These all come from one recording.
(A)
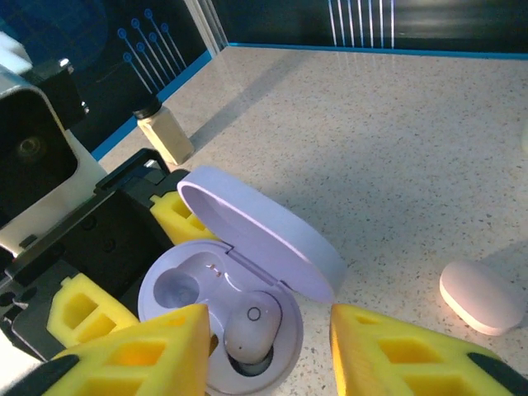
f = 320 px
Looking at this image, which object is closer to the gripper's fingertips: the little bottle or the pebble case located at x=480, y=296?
pebble case
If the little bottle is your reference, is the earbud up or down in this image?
down
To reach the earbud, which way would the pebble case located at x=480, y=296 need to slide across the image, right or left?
left
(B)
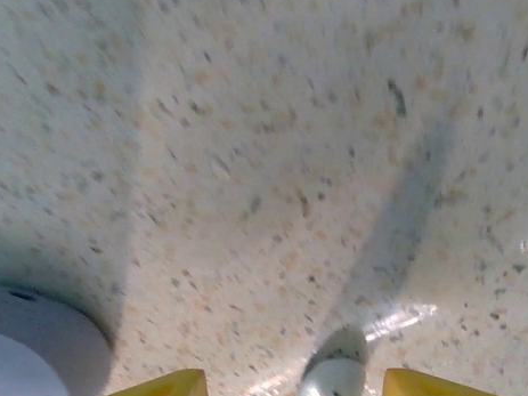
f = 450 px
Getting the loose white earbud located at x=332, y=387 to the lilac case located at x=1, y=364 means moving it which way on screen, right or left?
left
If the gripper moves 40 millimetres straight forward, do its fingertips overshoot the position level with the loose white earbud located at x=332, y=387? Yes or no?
Yes.
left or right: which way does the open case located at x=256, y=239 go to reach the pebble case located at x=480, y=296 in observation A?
right
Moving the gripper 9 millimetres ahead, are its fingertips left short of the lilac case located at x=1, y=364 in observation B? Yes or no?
Yes.
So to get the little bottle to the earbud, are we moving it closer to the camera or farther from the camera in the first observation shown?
closer
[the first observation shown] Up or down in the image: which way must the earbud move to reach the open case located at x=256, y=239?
up
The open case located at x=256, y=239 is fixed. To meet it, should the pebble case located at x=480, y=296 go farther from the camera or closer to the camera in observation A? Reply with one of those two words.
closer
